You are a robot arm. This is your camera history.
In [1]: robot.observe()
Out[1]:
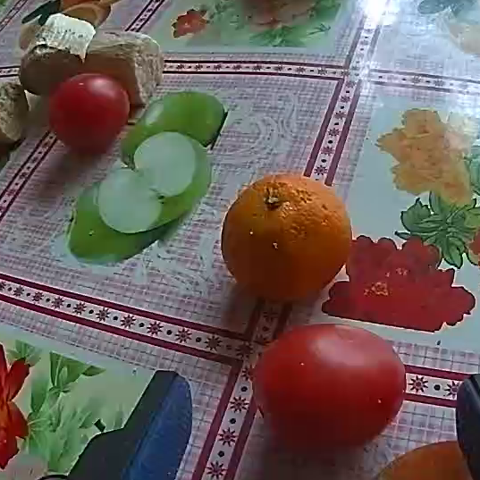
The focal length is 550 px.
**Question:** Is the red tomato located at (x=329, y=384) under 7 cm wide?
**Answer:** yes

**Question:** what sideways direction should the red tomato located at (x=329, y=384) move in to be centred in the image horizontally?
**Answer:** left

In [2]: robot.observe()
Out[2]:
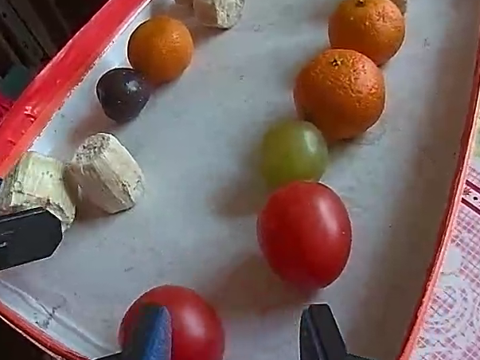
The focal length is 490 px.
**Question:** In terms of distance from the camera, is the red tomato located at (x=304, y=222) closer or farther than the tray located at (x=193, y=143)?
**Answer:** closer

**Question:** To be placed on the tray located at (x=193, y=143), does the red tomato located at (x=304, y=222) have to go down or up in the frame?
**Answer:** up

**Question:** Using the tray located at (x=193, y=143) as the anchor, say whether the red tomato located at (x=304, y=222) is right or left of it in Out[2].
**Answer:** right

